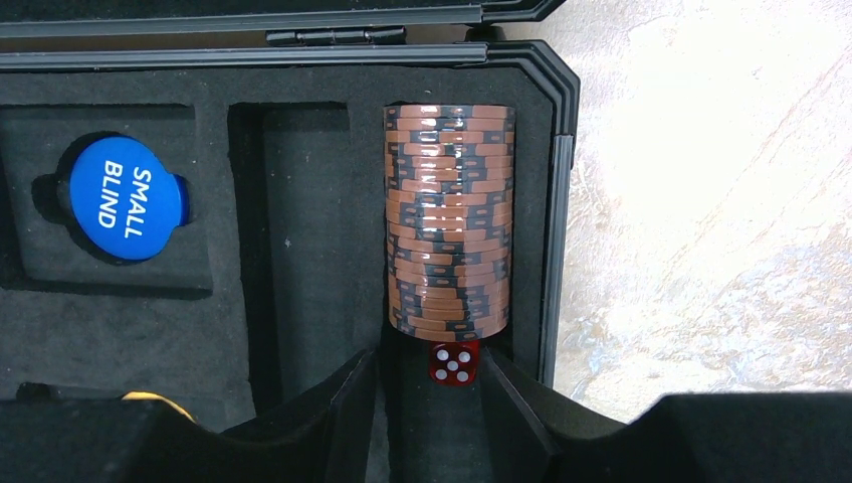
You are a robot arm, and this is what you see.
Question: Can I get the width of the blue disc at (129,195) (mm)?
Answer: 47 mm.

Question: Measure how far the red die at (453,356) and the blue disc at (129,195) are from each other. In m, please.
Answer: 0.141 m.

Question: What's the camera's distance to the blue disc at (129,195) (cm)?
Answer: 17.0 cm.

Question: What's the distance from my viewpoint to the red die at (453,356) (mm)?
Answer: 153 mm.

